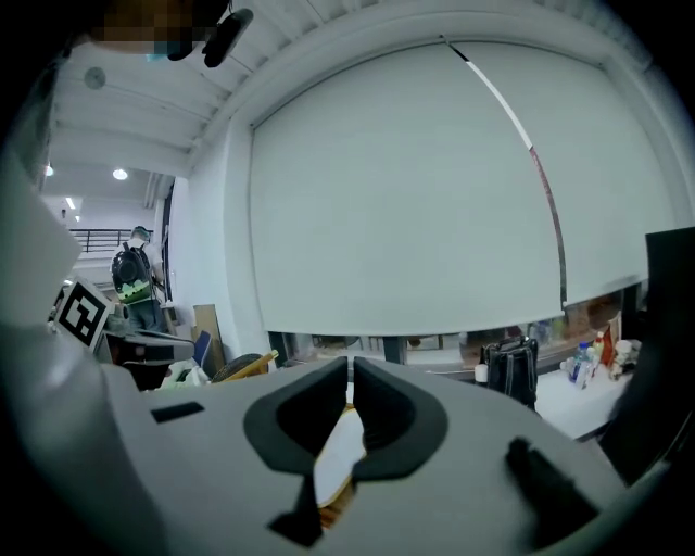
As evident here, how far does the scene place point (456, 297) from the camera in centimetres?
61.1

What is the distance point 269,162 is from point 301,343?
61.78 inches

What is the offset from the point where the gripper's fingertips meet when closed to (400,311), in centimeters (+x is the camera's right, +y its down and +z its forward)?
(23.8, 9.4, 60.8)

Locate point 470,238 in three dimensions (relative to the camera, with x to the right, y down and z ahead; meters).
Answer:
(0.498, -0.165, 0.573)

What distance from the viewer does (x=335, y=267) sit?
0.839 meters

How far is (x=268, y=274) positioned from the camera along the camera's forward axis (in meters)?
1.058

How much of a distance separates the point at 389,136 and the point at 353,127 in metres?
0.236

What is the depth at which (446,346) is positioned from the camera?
975mm

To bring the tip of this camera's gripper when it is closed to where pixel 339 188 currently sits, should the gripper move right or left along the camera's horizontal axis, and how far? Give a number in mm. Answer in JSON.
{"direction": "left", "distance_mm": 43}

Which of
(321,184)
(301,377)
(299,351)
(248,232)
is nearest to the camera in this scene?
(301,377)

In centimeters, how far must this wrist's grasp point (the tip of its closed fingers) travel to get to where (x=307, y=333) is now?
91.9

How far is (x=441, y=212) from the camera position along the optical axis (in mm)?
614

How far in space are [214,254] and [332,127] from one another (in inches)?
47.64

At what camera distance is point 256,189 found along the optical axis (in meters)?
1.090

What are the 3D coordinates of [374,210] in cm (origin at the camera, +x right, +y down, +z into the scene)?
(11.8, -32.2, 73.4)

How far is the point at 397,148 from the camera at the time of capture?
0.657 meters

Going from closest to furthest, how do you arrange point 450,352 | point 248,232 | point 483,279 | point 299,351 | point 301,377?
1. point 301,377
2. point 483,279
3. point 450,352
4. point 248,232
5. point 299,351

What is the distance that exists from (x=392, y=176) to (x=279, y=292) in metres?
0.933

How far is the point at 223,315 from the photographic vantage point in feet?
3.385

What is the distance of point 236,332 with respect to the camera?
3.141 feet

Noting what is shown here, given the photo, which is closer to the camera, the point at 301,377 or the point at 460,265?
the point at 301,377

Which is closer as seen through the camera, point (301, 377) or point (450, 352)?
point (301, 377)

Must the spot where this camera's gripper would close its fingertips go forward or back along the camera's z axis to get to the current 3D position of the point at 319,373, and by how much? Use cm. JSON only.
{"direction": "back", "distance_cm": 2.0}

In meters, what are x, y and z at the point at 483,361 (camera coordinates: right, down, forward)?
(0.606, 0.372, 0.570)

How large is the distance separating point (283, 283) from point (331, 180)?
0.676 metres

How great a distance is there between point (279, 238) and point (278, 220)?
11.8cm

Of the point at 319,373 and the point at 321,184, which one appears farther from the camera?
the point at 321,184
